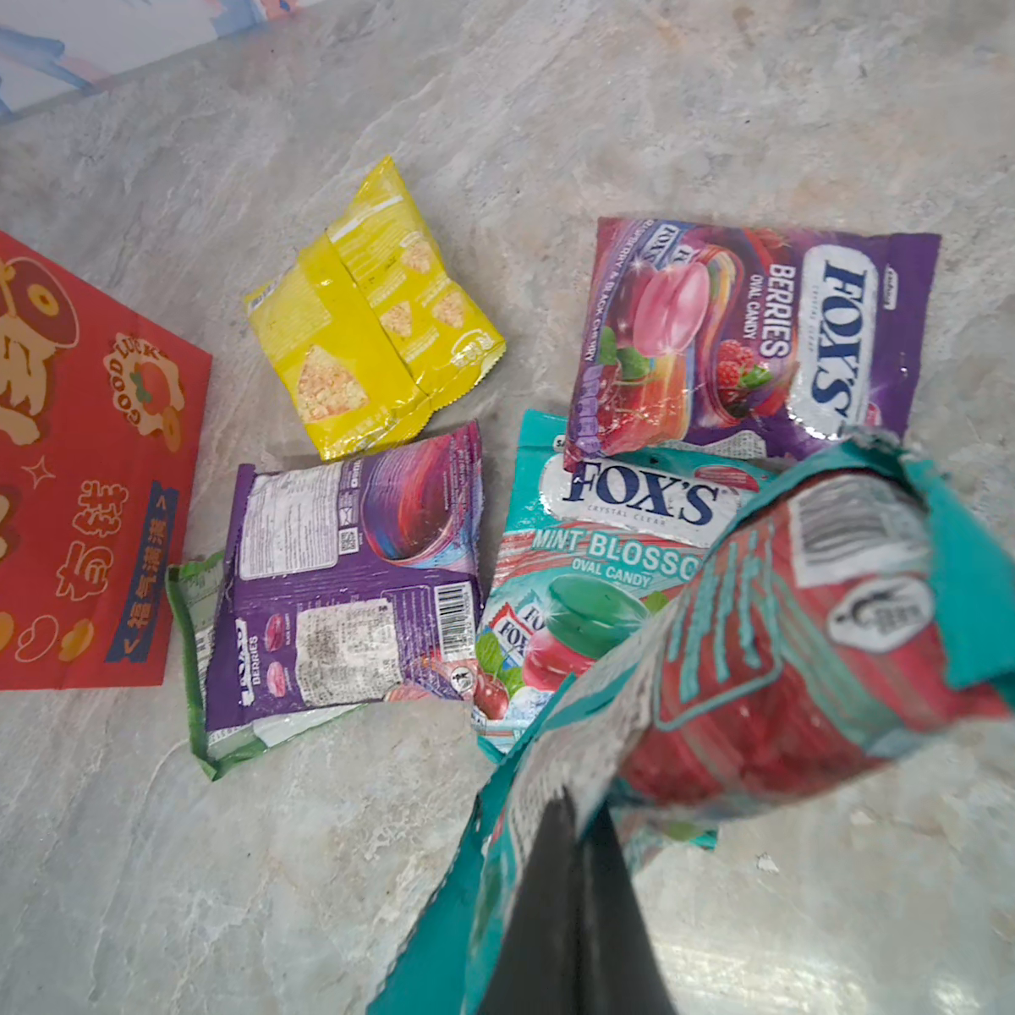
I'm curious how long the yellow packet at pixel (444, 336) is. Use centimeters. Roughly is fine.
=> Approx. 13 cm.
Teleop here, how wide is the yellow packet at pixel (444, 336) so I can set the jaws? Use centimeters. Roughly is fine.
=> Approx. 5 cm.
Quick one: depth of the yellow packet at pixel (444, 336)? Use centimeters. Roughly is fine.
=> Approx. 32 cm.
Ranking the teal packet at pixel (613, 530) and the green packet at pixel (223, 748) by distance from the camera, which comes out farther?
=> The green packet.
